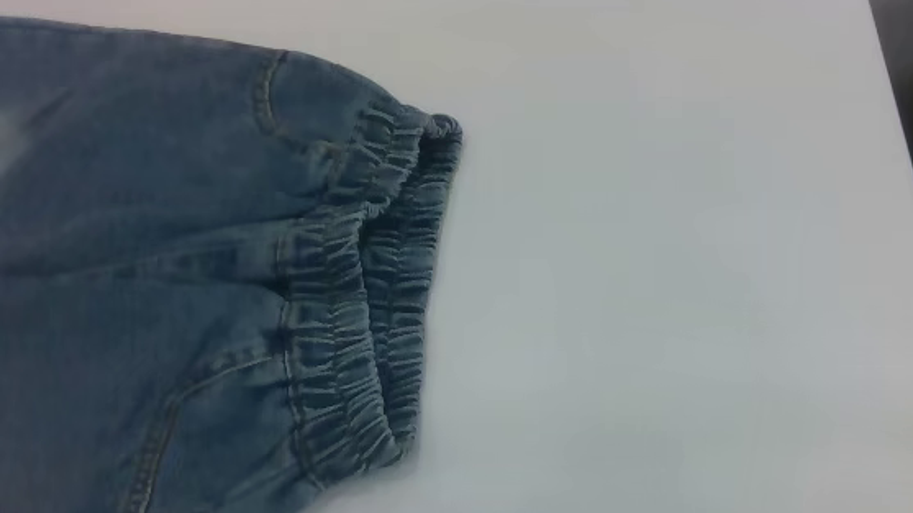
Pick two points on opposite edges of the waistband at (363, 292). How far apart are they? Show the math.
Physical span ~ 7.2 cm
Opposite edges: (288, 280), (425, 302)
Span in the image = sqrt((425 - 288)**2 + (302 - 280)**2) = 139 px
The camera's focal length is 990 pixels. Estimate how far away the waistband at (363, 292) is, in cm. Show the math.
Depth = focal length * physical span / span in the image = 990 * 7.2 / 139 = 51.3 cm
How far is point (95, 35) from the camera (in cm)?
61.2
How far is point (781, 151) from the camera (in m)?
0.535
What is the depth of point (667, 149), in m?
0.542
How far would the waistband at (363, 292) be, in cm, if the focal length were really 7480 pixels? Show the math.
Depth = focal length * physical span / span in the image = 7480 * 7.2 / 139 = 387.5 cm
